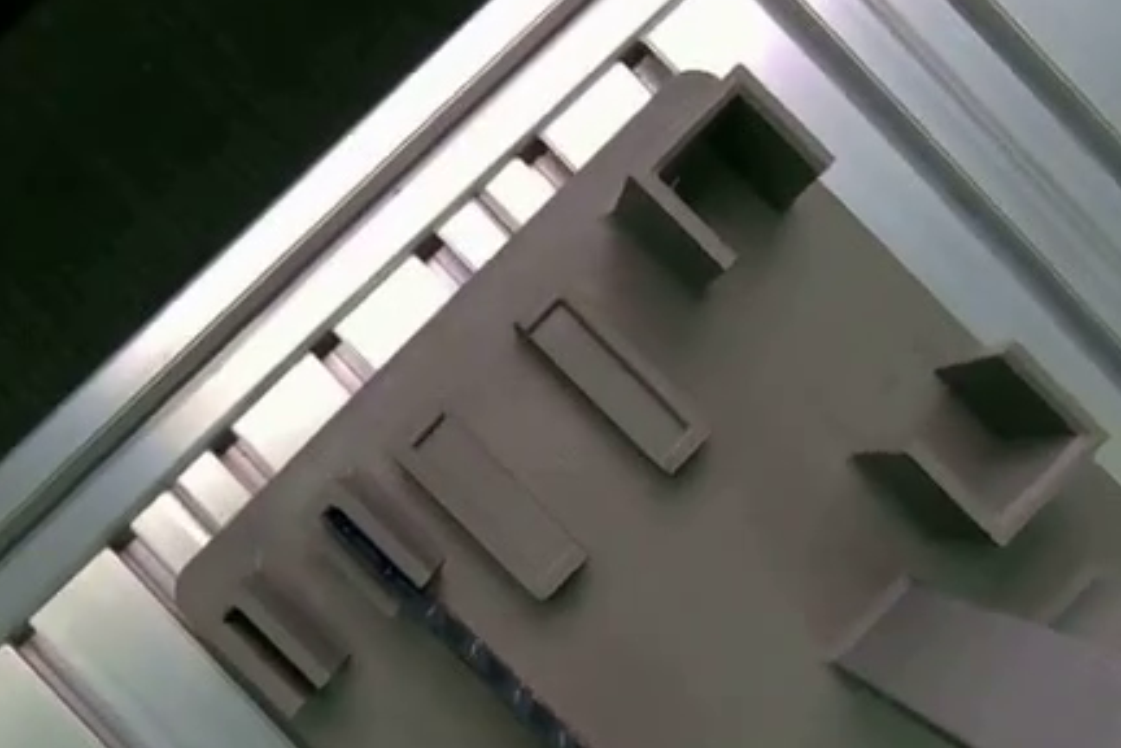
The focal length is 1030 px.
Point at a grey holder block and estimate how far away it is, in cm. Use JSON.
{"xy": [995, 448], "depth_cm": 27.8}
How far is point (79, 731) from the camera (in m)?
0.289
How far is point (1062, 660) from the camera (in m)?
0.186
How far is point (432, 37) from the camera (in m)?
1.087
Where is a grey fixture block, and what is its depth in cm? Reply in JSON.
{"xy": [613, 440], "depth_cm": 28.2}
